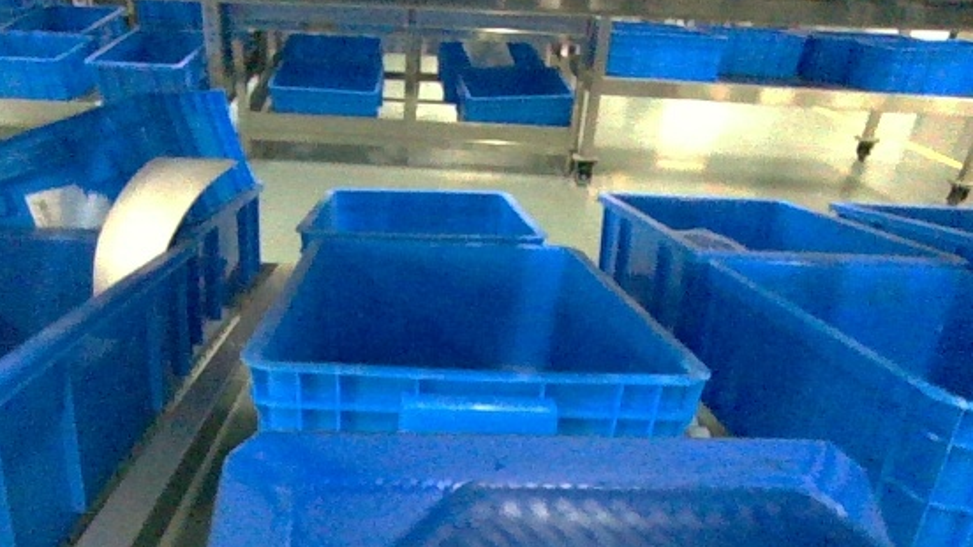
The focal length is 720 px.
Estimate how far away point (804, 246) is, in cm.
118.8
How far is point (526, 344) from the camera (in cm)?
88.9
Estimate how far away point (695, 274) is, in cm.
86.5
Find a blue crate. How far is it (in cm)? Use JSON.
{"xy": [540, 325], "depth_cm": 88.1}
